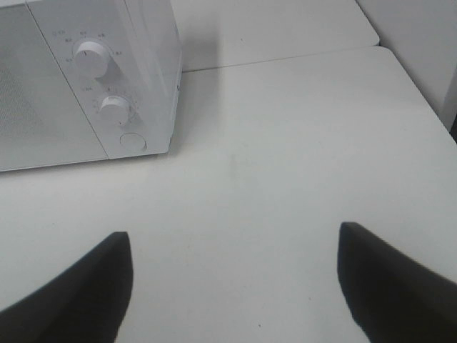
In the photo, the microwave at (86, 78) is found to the left of the gripper.
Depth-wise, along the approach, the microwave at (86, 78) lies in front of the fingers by 0.361 metres.
